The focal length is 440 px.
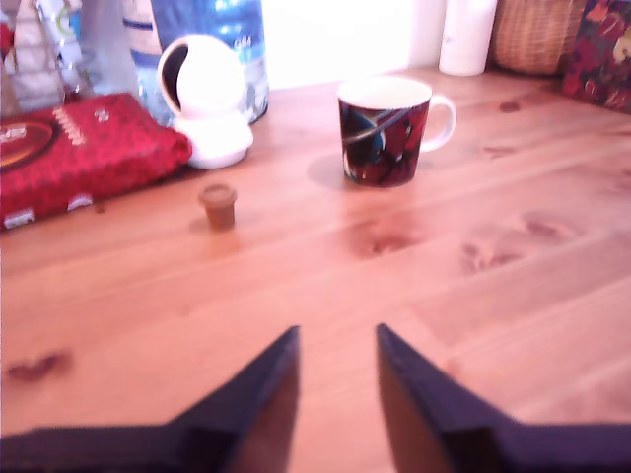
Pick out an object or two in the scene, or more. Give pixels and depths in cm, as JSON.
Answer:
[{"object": "table", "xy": [493, 295], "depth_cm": 29.0}]

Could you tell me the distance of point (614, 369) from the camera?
0.792ft

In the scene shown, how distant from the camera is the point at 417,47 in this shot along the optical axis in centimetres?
70.8

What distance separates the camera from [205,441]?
59 millimetres

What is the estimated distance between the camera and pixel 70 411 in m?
0.229

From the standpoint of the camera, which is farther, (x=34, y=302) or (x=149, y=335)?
(x=34, y=302)

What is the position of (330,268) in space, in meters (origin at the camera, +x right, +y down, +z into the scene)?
(0.009, 0.020, 0.316)

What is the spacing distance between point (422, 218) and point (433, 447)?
0.990ft

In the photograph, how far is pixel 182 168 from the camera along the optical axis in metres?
0.448

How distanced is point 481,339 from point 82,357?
9.10 inches

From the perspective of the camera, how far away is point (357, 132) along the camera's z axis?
38.0 cm

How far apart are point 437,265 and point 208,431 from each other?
27.4cm

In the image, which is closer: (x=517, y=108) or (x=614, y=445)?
(x=614, y=445)

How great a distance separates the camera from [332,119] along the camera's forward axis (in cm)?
54.6

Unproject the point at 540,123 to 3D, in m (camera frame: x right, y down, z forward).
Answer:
(0.258, -0.136, 0.520)

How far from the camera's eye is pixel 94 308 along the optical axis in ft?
0.949

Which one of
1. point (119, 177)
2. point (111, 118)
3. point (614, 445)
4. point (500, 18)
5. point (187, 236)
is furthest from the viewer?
point (500, 18)

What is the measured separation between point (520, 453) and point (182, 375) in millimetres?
221
